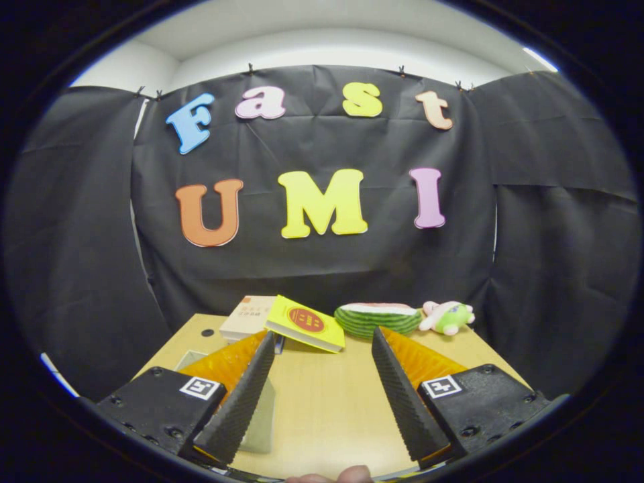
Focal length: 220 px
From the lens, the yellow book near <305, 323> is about 0.63 m away.
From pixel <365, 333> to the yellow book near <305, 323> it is 0.20 m.
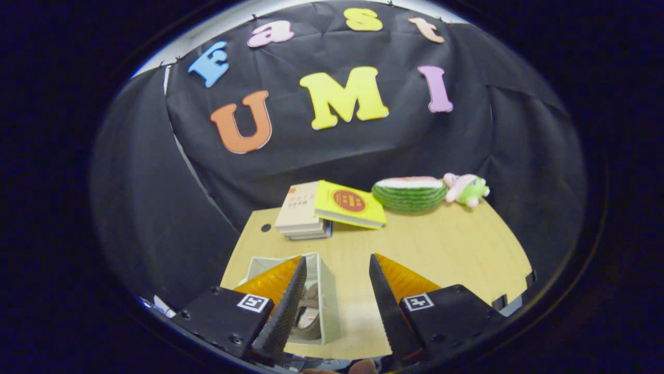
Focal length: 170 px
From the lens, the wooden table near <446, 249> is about 0.43 m away.
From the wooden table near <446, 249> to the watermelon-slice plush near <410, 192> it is 0.25 m.
